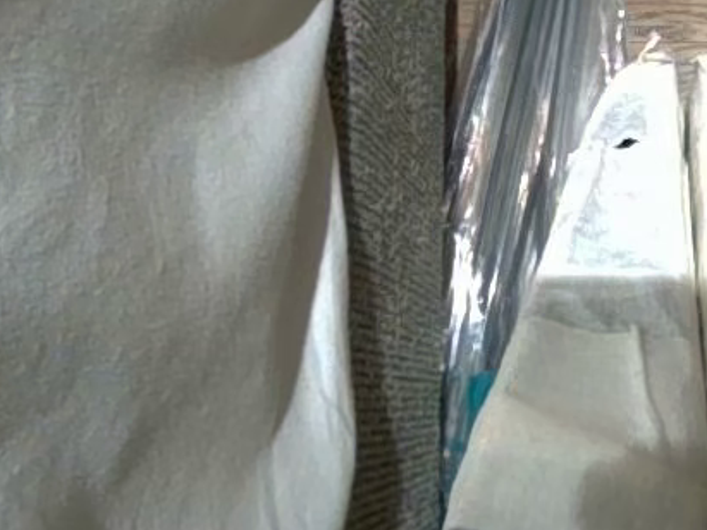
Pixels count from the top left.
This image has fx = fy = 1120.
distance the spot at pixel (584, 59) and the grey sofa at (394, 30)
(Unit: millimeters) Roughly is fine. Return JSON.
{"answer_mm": 197}

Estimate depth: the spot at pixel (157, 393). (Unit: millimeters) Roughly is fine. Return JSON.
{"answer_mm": 230}

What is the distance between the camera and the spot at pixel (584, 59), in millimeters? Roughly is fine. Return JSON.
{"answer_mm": 545}

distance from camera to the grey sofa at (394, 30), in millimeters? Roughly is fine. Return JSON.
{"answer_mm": 378}

